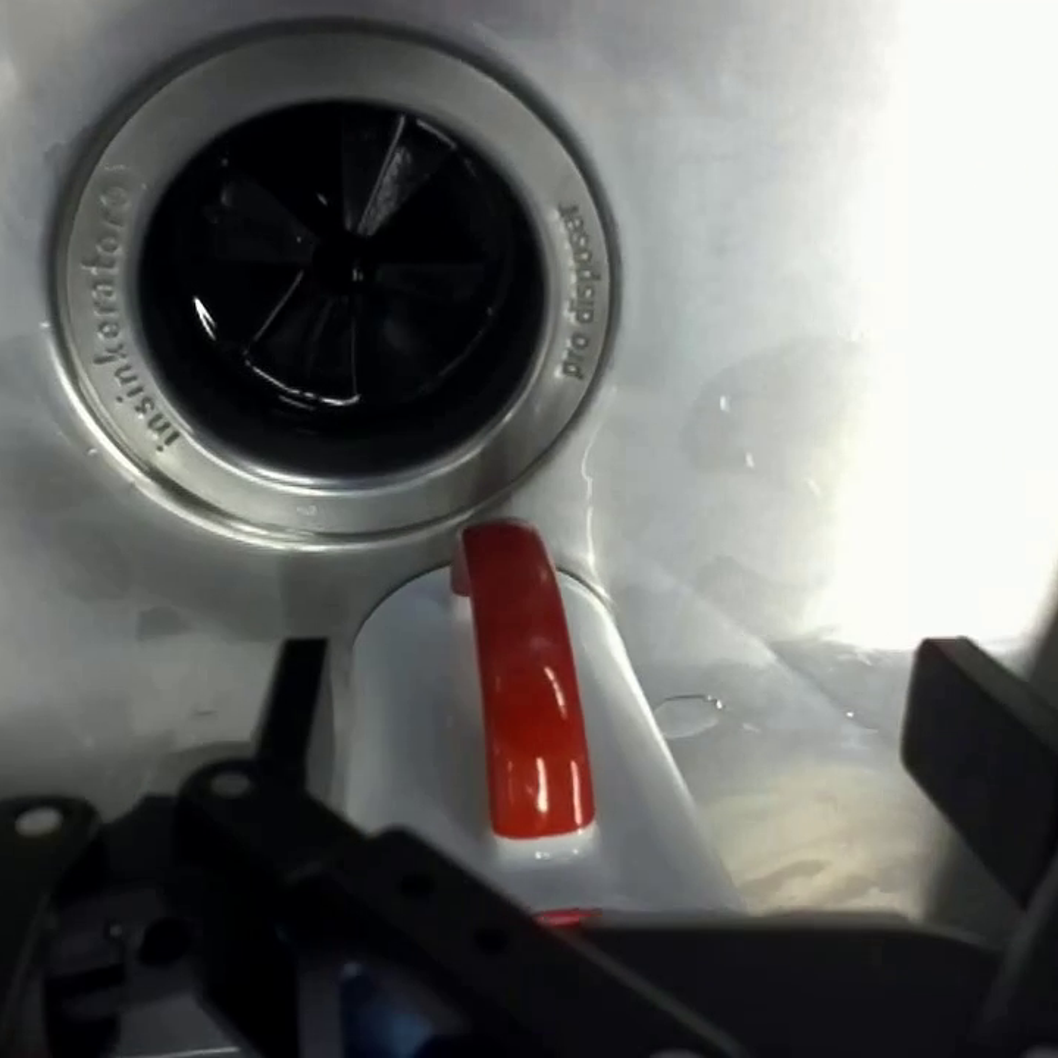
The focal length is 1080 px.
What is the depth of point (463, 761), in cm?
20.1
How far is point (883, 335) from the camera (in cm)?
23.6
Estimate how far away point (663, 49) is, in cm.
19.8
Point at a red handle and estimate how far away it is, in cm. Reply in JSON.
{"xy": [534, 692], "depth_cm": 17.6}
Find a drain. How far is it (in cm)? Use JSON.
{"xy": [343, 279], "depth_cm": 24.4}
